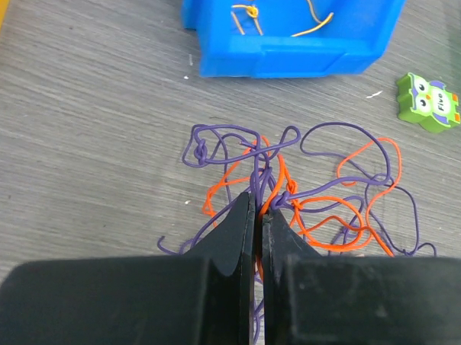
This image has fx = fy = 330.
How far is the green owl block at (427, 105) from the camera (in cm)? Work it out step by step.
True size ≈ 5.3 cm
Opposite edges: (421, 126), (435, 80)
Size in pixels = √((435 - 421)² + (126 - 80)²) = 48 px
Distance = focal length × true size / size in pixels = 330 × 5.3 / 48 = 36.4 cm
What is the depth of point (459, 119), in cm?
37.9
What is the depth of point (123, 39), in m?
0.255
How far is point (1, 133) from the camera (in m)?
0.206
